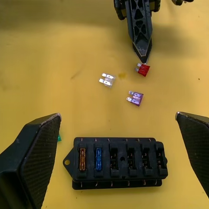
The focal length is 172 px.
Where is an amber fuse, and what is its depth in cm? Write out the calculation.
Position in the image: (82, 159)
Endpoints: (82, 148), (82, 171)
Span in pixels = 171 - 148 = 23 px
True span ~ 1.9 cm
Depth = focal length * true span / span in pixels = 172 * 1.9 / 23 = 14.2 cm
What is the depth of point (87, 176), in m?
0.15
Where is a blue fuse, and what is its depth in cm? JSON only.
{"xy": [98, 159], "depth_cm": 15.6}
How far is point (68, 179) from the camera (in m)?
0.17
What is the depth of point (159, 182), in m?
0.17
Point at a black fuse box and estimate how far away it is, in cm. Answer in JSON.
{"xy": [117, 169], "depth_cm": 15.8}
